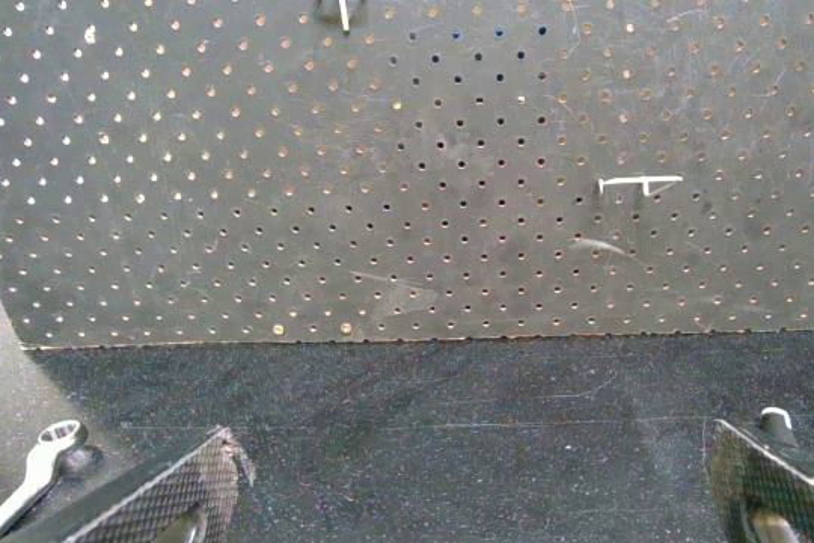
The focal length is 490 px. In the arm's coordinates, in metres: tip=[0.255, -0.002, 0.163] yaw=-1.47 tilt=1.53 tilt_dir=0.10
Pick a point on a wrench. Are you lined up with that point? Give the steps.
Wrench: pixel (36, 463)
Where the gripper would land if lowered straight down: below the image
Error right in the image ≈ -0.259 m
Error up in the image ≈ 0.112 m
Image right, in the arm's axes = (cos(yaw), sin(yaw)) = (cos(-1.47), sin(-1.47)) = (0.101, -0.995)
Image up, in the arm's axes = (-sin(yaw), cos(yaw)) = (0.995, 0.101)
Move = error right × image right + error up × image up = -0.259 × (0.101, -0.995) + 0.112 × (0.995, 0.101) = (0.085, 0.269) m
Goal = tip + move = (0.255, -0.002) + (0.085, 0.269) = (0.340, 0.267) m
Length of the move = √(0.085² + 0.269²) = 0.282 m
Lined up (within 0.02 m)? 0.282 ≥ 0.02, so no
